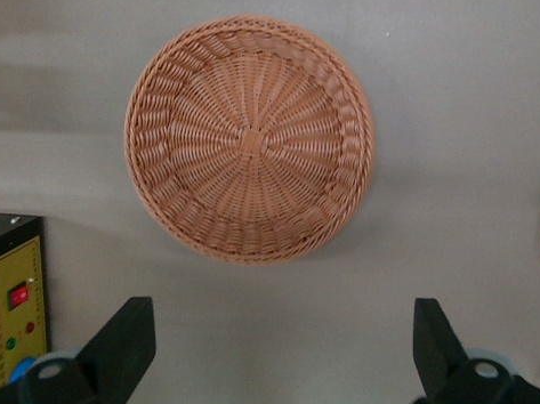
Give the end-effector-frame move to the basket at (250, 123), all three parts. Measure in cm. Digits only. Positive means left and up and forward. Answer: +7.3, +3.6, +40.4
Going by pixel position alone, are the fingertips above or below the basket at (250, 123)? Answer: below
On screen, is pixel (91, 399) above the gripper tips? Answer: no
